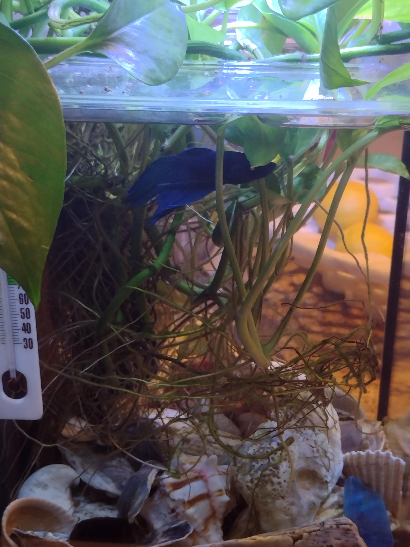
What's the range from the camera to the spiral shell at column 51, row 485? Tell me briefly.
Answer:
23.6 centimetres from the camera.
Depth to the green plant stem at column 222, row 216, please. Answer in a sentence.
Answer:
It's 20.4 centimetres away.
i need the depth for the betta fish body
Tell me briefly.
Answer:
20.6 centimetres.
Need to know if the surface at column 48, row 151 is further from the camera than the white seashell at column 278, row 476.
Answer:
no
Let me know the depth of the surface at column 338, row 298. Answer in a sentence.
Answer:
I'd say 27.2 centimetres.
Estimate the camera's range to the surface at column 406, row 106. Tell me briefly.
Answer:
20.4 centimetres or so.
